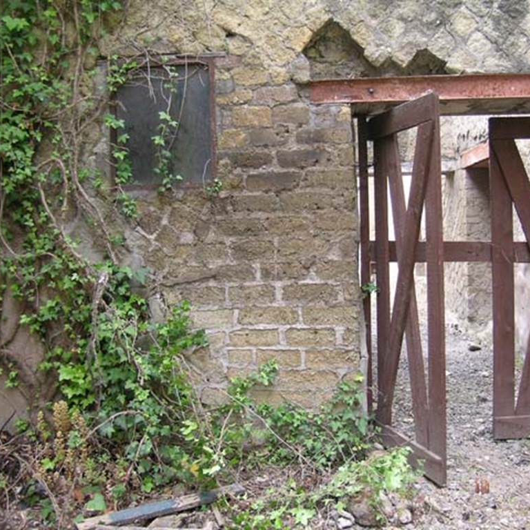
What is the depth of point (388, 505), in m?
3.38
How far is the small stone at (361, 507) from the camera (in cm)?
331.4
